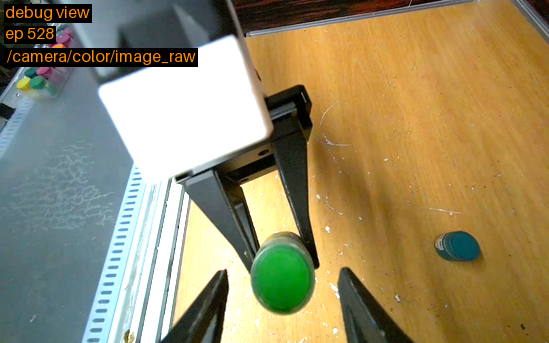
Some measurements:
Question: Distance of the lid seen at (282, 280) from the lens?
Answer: roughly 93 millimetres

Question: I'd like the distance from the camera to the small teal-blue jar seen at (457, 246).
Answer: roughly 236 millimetres

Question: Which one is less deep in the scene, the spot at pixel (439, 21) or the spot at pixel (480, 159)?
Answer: the spot at pixel (480, 159)

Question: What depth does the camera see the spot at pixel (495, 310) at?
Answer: roughly 235 millimetres

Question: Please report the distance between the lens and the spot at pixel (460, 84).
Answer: roughly 368 millimetres

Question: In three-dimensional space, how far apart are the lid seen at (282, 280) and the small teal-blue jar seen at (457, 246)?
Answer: roughly 265 millimetres

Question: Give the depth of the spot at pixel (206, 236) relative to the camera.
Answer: roughly 321 millimetres

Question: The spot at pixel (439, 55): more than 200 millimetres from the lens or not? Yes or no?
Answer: yes

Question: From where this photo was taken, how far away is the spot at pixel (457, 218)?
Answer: roughly 279 millimetres

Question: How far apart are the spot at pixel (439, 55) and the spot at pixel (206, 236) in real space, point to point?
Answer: roughly 570 millimetres

